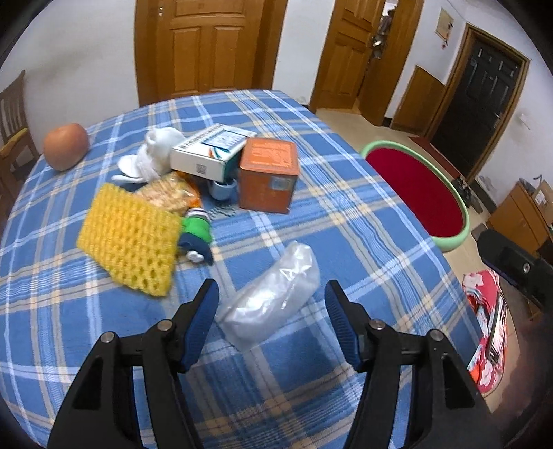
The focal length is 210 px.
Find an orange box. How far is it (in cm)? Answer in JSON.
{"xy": [269, 167], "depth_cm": 15.2}
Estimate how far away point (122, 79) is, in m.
0.86
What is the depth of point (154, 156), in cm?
15.8
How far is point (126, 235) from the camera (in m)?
0.12
